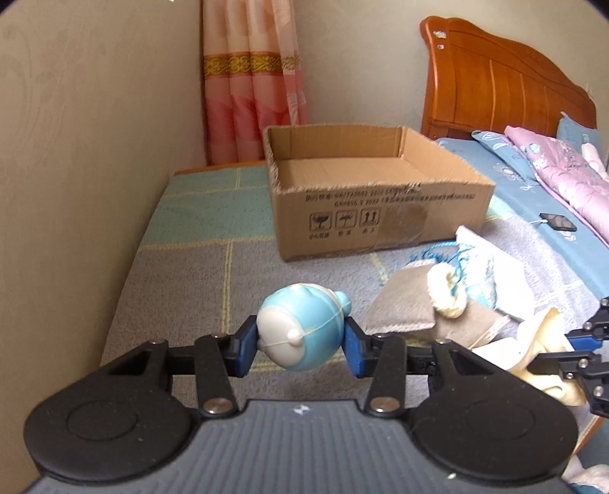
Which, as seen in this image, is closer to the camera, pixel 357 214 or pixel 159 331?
pixel 159 331

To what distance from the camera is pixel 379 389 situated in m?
0.069

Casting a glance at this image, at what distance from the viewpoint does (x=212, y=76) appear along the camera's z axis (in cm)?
65.3

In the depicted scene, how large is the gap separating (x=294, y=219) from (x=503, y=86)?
1.461 m

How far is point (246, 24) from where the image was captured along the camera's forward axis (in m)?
0.585

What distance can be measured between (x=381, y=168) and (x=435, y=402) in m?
0.425

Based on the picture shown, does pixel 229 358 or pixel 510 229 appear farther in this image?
pixel 510 229

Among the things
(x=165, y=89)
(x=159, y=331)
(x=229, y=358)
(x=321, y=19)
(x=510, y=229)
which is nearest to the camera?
(x=229, y=358)

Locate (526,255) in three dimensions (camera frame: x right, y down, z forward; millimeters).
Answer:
(290, -1, 281)

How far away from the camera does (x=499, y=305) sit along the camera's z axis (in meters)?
0.210

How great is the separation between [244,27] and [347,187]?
0.708 metres

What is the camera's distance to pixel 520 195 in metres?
0.685

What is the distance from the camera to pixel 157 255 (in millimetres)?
280

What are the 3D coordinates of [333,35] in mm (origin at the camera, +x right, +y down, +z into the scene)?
(135, -919, 916)

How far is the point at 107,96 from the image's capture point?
216 millimetres

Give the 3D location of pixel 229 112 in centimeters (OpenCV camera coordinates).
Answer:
(-20.7, -41.2, 72.3)

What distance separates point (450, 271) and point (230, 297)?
181 millimetres

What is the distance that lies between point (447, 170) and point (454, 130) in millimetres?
959

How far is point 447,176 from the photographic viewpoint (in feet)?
1.144

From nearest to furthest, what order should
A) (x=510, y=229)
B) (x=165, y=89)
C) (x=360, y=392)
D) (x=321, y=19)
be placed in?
(x=360, y=392) < (x=510, y=229) < (x=165, y=89) < (x=321, y=19)

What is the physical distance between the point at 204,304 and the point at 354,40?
4.028 feet

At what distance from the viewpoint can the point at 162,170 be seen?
0.411 metres

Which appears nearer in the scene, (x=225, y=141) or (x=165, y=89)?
(x=165, y=89)
